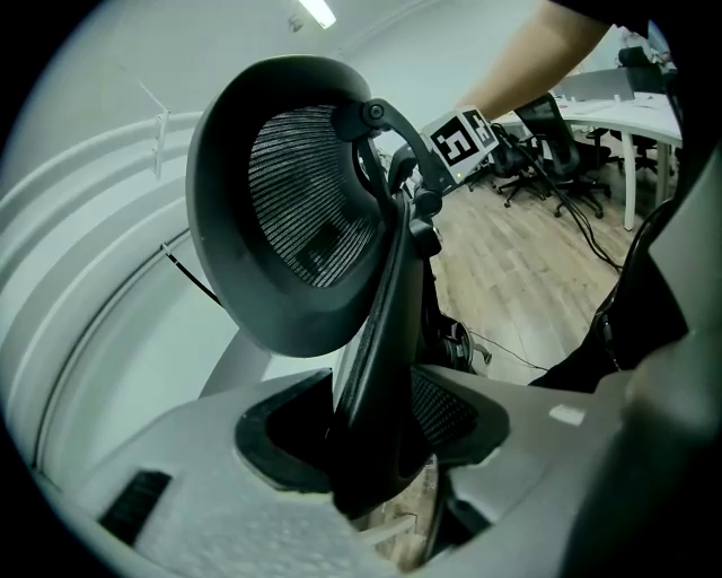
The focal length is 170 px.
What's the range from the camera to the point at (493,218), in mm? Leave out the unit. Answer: 1422
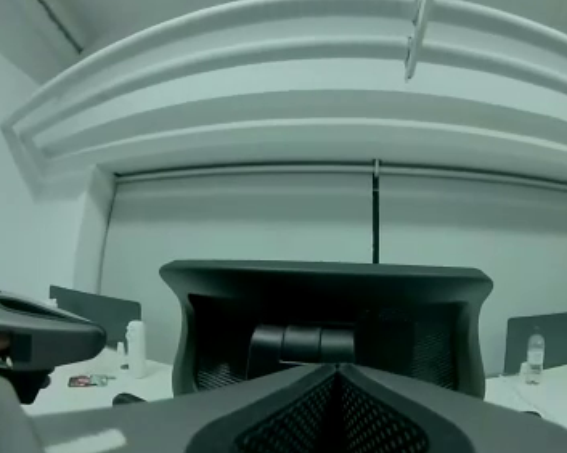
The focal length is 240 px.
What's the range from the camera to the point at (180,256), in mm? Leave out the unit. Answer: 1354
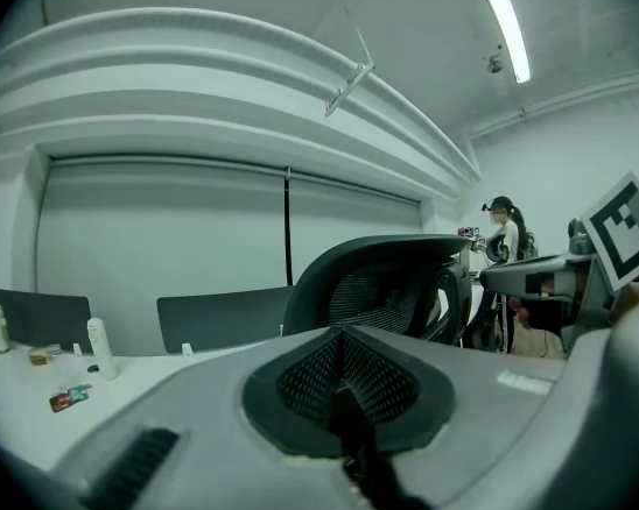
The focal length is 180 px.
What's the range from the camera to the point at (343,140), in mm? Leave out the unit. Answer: 1093
